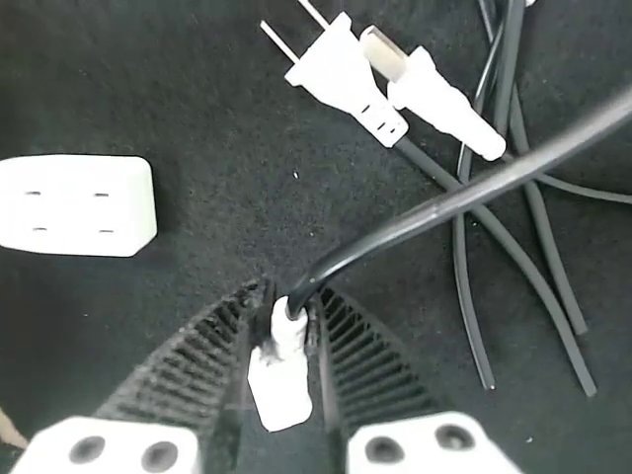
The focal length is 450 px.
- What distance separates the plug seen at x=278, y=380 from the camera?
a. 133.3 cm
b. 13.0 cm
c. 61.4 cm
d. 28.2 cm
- b.
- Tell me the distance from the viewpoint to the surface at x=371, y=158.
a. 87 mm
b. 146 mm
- b.
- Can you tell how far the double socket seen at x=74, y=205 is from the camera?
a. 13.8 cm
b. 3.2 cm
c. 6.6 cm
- a.
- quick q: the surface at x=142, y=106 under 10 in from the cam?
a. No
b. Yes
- b.
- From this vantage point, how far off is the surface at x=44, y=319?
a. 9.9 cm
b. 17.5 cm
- b.
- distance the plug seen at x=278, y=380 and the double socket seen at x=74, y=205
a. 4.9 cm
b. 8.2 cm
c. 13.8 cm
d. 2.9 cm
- b.
